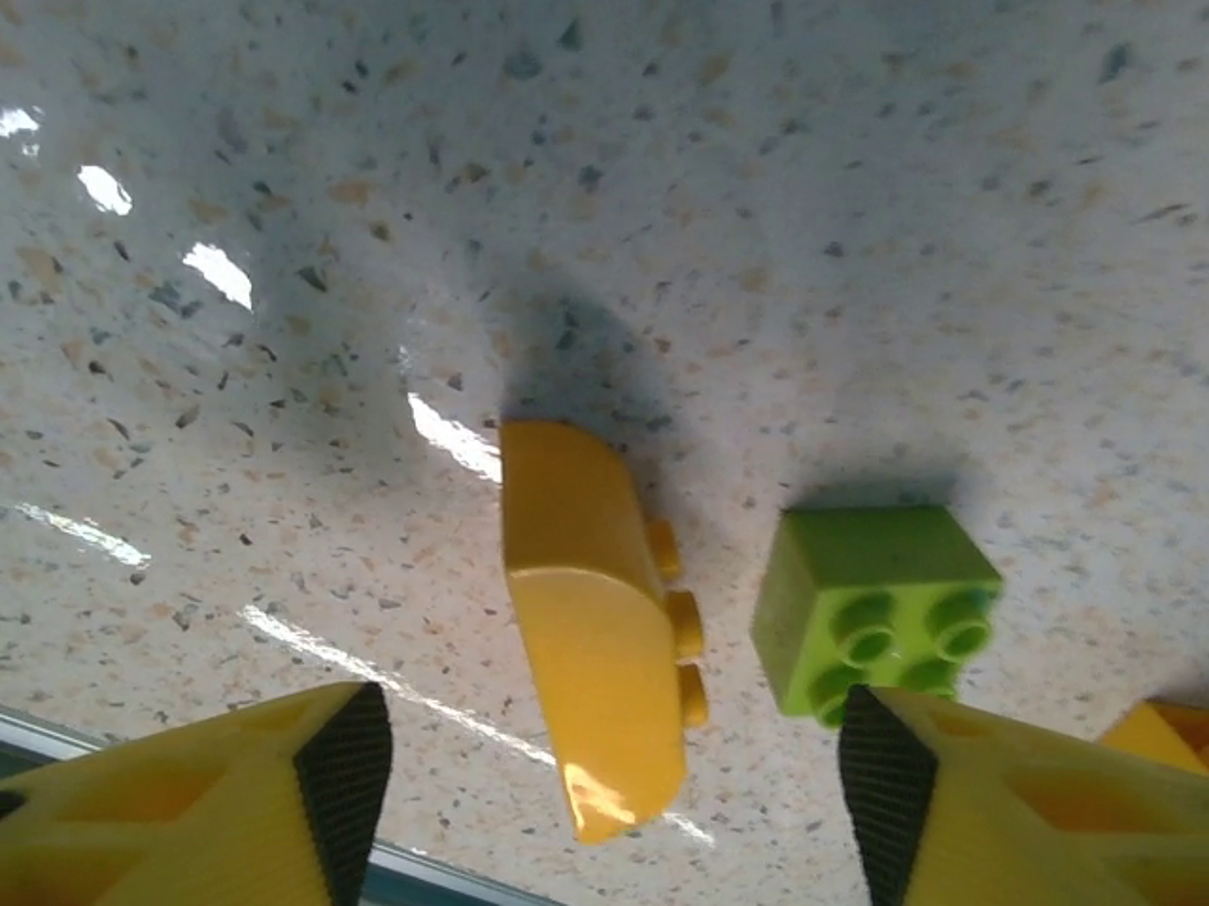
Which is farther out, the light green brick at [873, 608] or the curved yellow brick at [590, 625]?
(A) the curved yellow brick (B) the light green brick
B
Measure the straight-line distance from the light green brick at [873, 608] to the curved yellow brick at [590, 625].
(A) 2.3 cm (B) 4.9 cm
B
